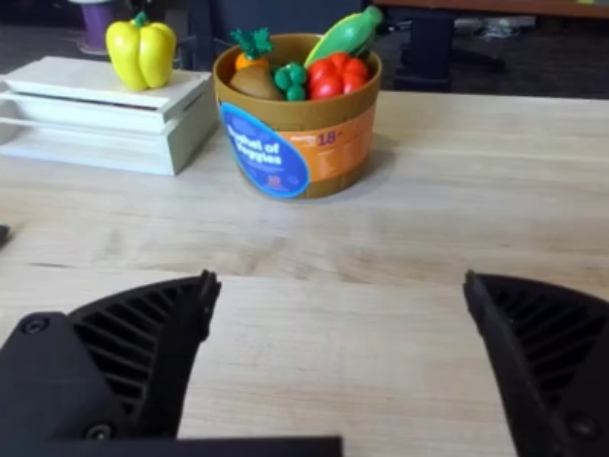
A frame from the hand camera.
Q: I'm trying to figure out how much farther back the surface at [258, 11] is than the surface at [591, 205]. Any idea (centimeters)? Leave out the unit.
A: 86.3
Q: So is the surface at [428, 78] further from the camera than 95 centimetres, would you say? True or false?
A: True
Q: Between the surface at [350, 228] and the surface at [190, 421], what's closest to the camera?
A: surface at [190, 421]
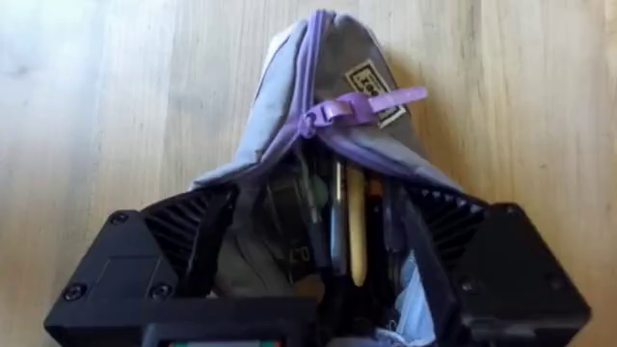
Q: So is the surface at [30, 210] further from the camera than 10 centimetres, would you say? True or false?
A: True
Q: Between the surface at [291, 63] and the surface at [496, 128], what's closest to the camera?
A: surface at [291, 63]
